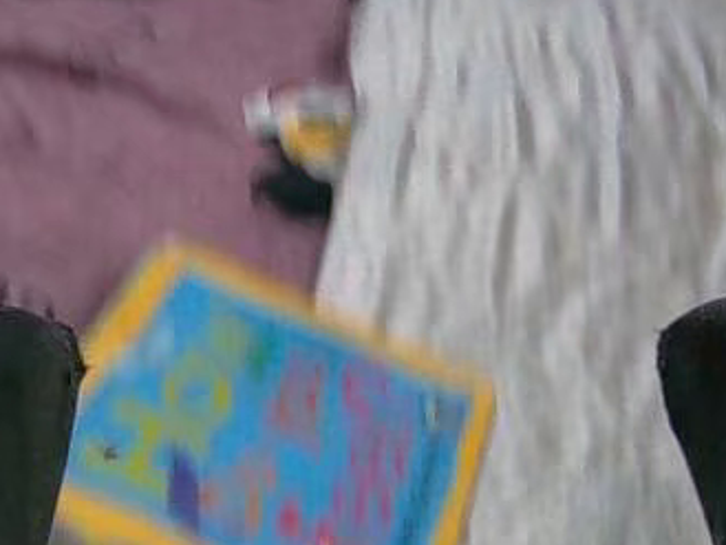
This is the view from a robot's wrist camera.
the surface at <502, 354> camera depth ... 48 centimeters
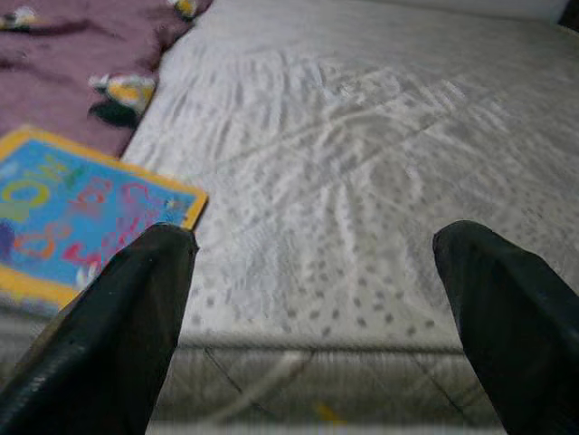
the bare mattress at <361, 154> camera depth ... 46 centimeters
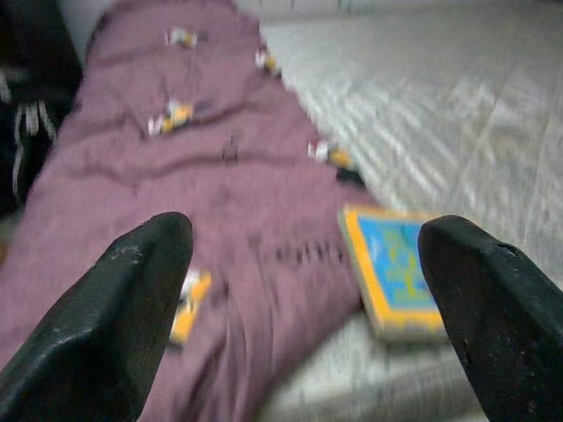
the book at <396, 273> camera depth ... 36 centimeters
